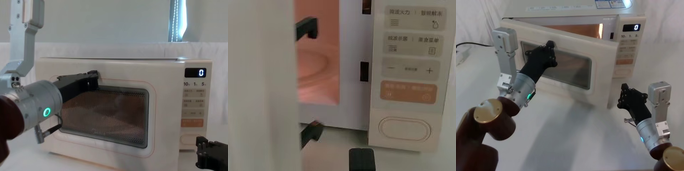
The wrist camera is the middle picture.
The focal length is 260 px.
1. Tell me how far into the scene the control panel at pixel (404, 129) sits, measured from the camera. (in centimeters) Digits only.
29.5
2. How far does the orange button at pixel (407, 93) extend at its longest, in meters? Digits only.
0.057
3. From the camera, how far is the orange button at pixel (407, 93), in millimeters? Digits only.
279
